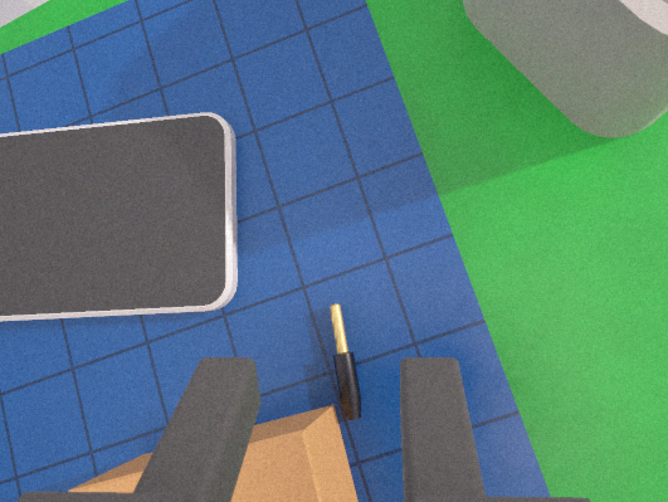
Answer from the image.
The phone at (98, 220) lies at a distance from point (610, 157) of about 8 inches.
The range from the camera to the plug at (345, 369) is 8 inches.
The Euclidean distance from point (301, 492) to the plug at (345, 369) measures 2 inches.
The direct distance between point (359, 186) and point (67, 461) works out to 6 inches.
